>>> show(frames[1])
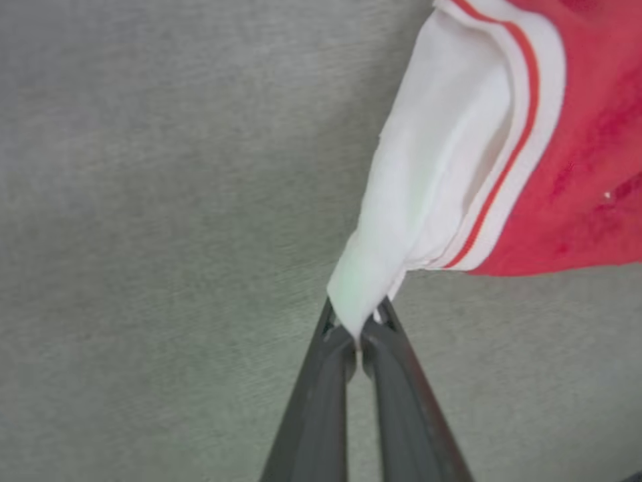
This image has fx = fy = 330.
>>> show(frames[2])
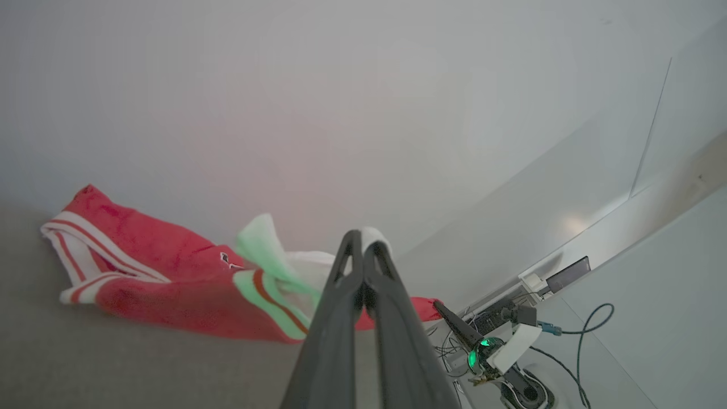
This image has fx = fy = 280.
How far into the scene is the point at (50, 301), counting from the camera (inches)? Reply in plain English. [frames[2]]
It's about 8.2 inches away.

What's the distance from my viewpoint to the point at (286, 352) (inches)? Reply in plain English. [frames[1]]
Approximately 7.1 inches.

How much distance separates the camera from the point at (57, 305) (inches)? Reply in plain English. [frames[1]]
About 6.8 inches from the camera.

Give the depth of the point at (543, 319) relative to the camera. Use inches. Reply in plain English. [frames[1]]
Approximately 7.4 inches.

